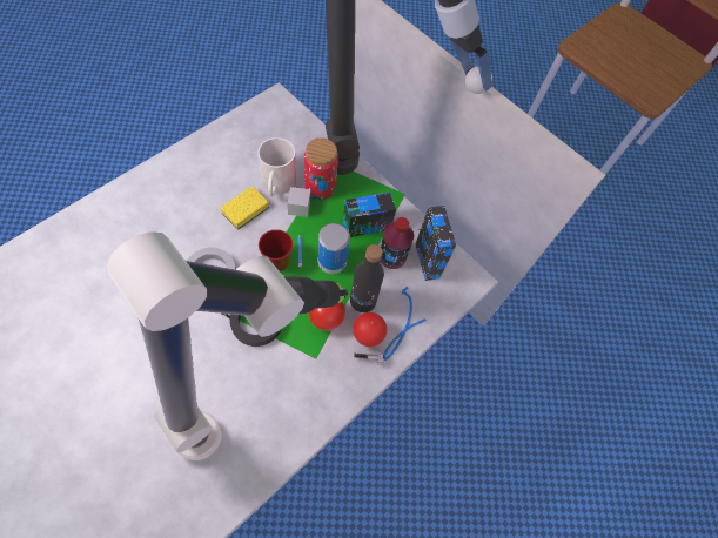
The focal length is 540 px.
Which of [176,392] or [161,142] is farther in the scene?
[161,142]

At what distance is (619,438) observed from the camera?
1810 mm

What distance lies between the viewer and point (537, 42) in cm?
264.8

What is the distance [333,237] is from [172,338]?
579mm

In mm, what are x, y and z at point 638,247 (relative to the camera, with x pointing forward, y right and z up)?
(2159, 1111, 86)

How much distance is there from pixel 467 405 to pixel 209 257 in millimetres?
1032

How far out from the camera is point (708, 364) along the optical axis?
1956 millimetres

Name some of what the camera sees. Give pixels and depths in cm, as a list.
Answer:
- block [299,201]: 126.8 cm
- box [368,214]: 121.6 cm
- bottle [367,281]: 107.5 cm
- mug [280,174]: 125.9 cm

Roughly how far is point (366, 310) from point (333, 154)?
0.354 m

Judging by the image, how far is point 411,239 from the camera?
1.176 meters

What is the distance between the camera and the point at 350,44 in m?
1.036

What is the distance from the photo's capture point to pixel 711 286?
2.106m

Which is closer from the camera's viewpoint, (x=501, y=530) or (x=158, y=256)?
(x=158, y=256)

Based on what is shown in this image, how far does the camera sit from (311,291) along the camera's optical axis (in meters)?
0.762

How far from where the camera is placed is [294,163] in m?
1.270

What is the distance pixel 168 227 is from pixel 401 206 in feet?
1.820

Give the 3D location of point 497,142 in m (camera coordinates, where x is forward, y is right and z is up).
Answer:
(1.329, 0.339, 0.309)

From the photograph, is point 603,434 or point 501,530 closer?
point 501,530
